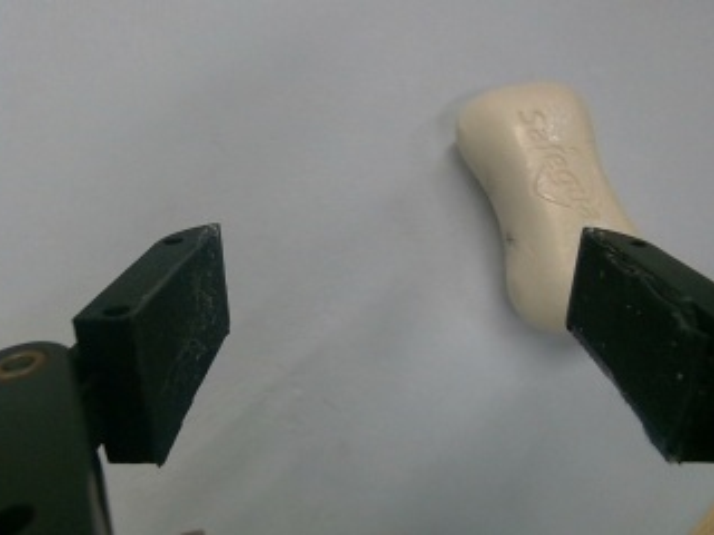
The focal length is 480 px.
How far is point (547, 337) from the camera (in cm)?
17.9
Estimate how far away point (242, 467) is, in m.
0.16
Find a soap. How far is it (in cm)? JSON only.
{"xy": [541, 190], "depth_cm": 16.2}
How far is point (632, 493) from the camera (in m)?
0.16
